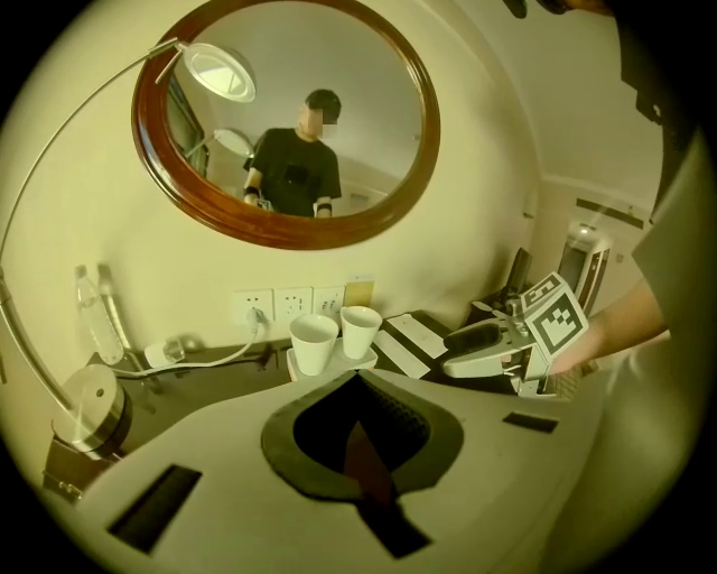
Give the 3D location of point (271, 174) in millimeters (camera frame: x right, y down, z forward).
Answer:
(-165, -211, 275)

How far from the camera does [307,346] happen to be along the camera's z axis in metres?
0.249

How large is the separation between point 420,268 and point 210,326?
0.679 meters

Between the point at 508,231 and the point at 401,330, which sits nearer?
the point at 401,330

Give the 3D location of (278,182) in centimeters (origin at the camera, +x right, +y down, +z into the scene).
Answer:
(-15.4, -19.8, 28.6)

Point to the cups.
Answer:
(314, 342)

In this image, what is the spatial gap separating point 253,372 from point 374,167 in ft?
1.822

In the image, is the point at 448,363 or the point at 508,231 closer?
the point at 448,363

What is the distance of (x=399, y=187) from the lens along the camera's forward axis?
0.436 m

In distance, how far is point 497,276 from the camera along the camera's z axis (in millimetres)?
1317

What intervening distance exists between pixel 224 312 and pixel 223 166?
302mm

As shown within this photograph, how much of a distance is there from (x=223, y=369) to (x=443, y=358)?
0.555m

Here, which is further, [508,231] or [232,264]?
[508,231]

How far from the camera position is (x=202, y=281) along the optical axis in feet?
0.912

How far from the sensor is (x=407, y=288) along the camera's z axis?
24.36 inches

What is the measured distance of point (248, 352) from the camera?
13.67 inches

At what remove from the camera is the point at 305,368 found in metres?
0.281

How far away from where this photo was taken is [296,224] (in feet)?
1.063
